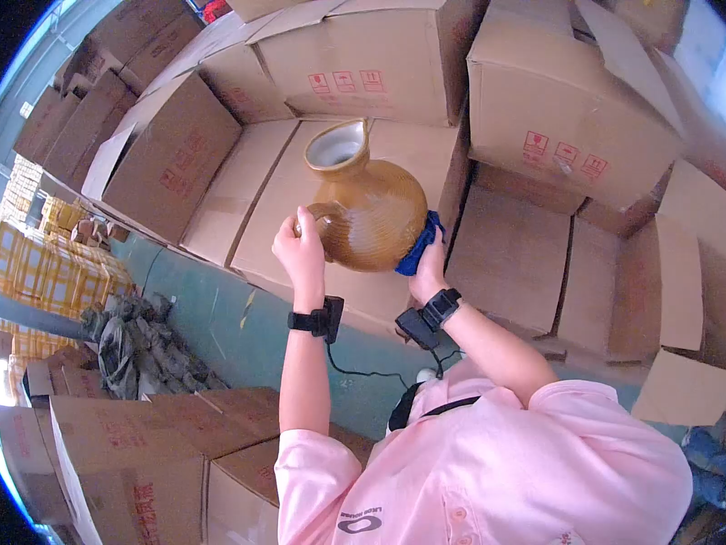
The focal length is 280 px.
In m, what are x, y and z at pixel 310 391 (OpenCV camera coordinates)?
(-0.072, 0.157, 0.343)

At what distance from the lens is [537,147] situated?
47.5cm

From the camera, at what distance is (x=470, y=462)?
0.676ft

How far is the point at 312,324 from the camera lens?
13.87 inches

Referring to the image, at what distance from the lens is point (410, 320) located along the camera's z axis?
404mm

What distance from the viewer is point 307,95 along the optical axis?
0.640 m

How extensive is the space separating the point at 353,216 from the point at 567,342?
0.851 metres

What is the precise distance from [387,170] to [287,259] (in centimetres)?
19.7

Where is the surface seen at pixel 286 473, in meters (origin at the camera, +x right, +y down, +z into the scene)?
(-0.096, 0.238, 0.261)

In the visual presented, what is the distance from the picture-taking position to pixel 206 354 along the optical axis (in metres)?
1.776

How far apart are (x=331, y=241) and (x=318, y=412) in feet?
0.825

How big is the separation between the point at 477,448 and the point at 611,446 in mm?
135

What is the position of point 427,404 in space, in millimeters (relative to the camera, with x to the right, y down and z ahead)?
(107, 226, 432)

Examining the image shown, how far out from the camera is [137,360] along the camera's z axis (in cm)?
134.1

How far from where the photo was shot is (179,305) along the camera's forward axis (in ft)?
6.871

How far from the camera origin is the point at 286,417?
0.331 metres
